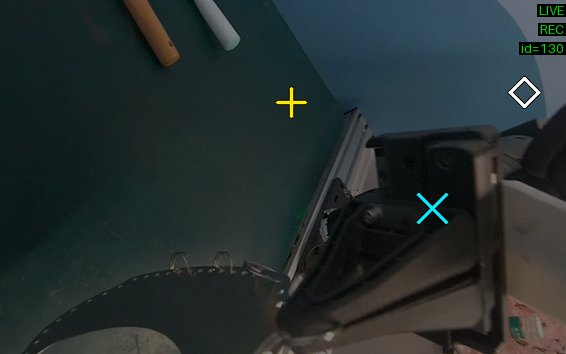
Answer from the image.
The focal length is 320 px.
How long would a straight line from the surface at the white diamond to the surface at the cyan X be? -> 59.3 centimeters
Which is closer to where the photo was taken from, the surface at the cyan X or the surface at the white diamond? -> the surface at the cyan X
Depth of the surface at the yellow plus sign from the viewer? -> 55.5 centimeters
